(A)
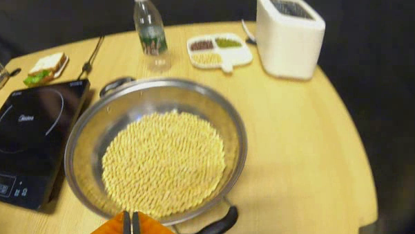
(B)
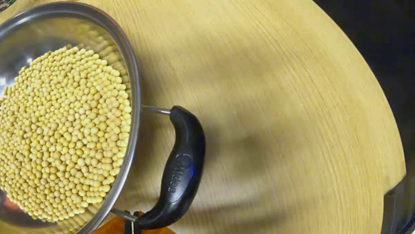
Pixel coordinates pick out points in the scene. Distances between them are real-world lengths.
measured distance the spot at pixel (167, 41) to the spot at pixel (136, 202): 163 millimeters.
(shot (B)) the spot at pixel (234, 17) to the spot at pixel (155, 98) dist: 124 millimeters.
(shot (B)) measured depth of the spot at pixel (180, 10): 214 millimeters.
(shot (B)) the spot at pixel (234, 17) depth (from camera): 209 millimeters.
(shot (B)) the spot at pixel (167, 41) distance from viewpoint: 203 millimeters.
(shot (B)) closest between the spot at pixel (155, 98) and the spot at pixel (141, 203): The spot at pixel (141, 203).
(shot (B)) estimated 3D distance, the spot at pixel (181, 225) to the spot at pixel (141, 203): 37 millimeters.
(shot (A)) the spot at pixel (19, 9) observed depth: 543 millimeters.
